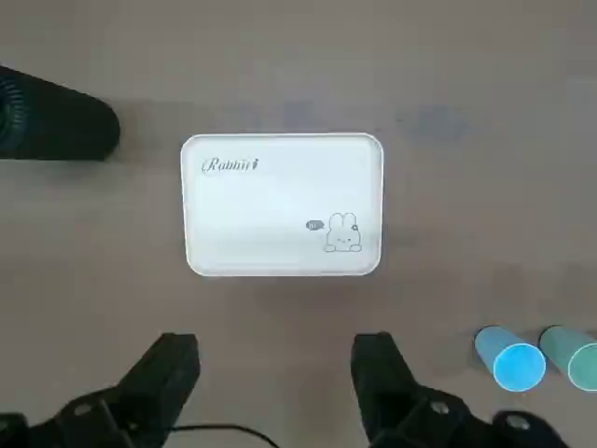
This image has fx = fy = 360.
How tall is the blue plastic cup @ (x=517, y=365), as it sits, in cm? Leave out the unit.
7.9
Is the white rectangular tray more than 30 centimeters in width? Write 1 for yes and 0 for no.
0
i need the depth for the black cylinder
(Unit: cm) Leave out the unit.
37.3
